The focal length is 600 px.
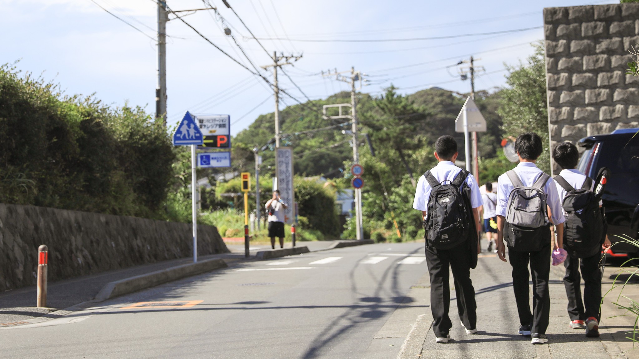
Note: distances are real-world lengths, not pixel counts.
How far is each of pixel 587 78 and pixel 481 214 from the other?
7855mm

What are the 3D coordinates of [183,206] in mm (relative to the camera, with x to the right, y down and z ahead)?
(-4190, 825, 18516)

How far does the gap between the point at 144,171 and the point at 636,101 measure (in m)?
10.9

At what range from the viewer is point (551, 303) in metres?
6.75

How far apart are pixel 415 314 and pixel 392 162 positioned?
132 ft

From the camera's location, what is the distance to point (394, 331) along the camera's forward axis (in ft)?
19.8

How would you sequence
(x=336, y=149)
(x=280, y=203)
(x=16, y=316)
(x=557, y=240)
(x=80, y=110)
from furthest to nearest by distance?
1. (x=336, y=149)
2. (x=280, y=203)
3. (x=80, y=110)
4. (x=16, y=316)
5. (x=557, y=240)

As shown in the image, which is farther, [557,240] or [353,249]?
[353,249]

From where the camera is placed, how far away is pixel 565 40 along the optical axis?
35.6ft

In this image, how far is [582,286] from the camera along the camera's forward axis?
289 inches

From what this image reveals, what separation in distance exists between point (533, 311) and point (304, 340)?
2.08 meters

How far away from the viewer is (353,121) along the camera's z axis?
126 ft

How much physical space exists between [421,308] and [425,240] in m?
2.64

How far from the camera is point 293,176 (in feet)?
93.4

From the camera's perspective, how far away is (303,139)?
242 ft

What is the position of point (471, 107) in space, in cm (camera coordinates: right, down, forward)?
(268, -126, 1053)

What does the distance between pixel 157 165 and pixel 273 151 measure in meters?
46.5

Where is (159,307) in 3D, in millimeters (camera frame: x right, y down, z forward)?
(-2033, 1629, 7602)

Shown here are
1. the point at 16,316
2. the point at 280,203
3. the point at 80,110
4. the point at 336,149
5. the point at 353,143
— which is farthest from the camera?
the point at 336,149

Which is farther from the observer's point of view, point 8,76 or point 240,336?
point 8,76

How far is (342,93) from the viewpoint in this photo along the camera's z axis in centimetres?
7488

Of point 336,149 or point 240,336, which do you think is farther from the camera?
point 336,149

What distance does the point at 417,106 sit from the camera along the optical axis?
176 feet
